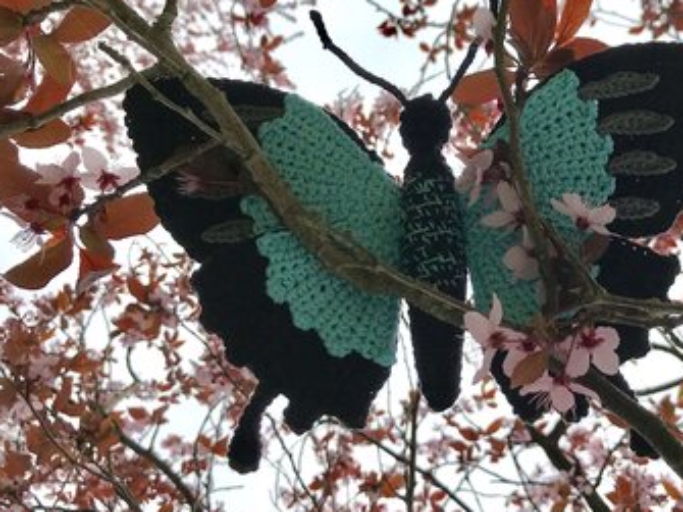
Operator: The butterfly wing located at (604, 162) — depth, in centimeters? No need to be exact. Reply in plain English.
Robot: The estimated depth of the butterfly wing located at (604, 162) from the camera is 48 cm.
